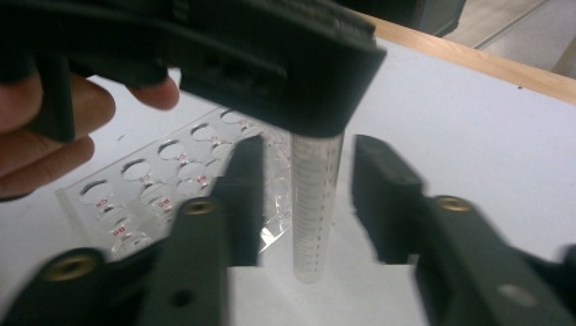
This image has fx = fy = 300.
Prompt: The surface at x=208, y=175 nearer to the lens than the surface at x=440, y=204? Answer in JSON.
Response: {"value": false}

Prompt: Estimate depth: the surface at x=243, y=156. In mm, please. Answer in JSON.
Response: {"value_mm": 96}

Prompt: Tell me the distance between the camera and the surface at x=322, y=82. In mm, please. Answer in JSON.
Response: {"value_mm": 59}

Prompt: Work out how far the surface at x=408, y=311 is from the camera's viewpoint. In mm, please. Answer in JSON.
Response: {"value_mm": 180}

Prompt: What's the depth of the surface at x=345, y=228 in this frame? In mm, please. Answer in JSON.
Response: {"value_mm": 222}

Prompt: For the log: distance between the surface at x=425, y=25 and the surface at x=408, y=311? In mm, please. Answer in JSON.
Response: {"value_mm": 1653}

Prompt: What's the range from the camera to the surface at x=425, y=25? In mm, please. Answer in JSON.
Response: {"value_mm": 1489}

